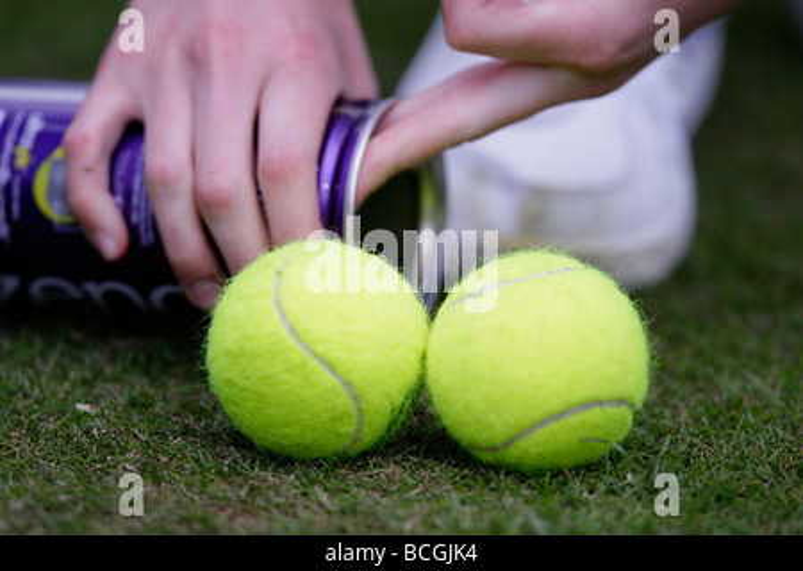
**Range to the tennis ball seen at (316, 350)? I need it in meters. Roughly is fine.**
0.42

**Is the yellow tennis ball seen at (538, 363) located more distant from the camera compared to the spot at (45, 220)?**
No.

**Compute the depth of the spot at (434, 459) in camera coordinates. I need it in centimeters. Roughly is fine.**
44

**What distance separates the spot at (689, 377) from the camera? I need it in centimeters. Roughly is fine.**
53

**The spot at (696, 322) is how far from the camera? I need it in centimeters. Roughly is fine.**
60

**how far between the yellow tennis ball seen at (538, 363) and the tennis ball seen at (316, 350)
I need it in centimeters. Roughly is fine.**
7

